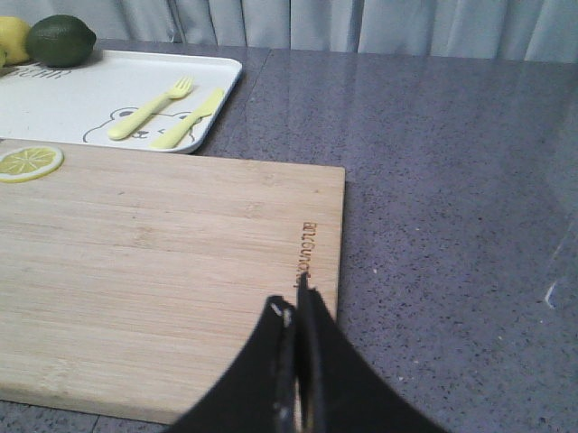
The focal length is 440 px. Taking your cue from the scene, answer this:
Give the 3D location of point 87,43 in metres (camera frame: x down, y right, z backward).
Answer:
(-0.222, -0.271, -0.612)

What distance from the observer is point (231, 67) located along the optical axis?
2.041 ft

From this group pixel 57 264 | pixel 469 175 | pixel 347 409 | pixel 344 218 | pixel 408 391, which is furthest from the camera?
pixel 469 175

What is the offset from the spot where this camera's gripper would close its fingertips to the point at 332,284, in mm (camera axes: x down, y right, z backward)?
(19, 28, -174)

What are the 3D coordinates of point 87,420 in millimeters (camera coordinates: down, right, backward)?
(112, -104, -235)

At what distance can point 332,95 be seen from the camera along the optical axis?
1.899 feet

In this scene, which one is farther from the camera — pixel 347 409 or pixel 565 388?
pixel 565 388

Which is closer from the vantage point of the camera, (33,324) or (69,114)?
(33,324)

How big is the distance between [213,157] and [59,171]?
0.14 metres

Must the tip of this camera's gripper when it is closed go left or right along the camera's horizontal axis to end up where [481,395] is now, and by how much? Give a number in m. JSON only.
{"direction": "right", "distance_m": 0.105}

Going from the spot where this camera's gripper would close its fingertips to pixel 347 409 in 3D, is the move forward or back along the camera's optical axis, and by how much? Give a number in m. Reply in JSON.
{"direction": "back", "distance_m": 0.050}

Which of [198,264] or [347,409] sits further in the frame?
[198,264]

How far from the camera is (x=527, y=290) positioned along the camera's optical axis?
31.0cm

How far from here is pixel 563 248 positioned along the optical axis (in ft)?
1.14

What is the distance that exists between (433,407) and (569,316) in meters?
0.12

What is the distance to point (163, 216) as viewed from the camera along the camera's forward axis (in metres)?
0.34

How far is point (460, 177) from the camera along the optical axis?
1.394 feet

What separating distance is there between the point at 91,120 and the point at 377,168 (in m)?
0.32

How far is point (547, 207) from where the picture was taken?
38.9 cm

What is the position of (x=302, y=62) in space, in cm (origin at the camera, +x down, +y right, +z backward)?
(-21.7, 2.6, -67.4)

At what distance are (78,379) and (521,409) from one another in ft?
0.78

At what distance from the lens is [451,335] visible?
0.28 meters

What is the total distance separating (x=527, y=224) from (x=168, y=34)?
2.020 ft

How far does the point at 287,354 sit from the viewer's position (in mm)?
85

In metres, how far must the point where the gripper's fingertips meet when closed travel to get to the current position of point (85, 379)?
0.17

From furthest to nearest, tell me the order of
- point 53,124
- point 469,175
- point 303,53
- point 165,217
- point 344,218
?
point 303,53
point 53,124
point 469,175
point 344,218
point 165,217

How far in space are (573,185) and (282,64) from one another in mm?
419
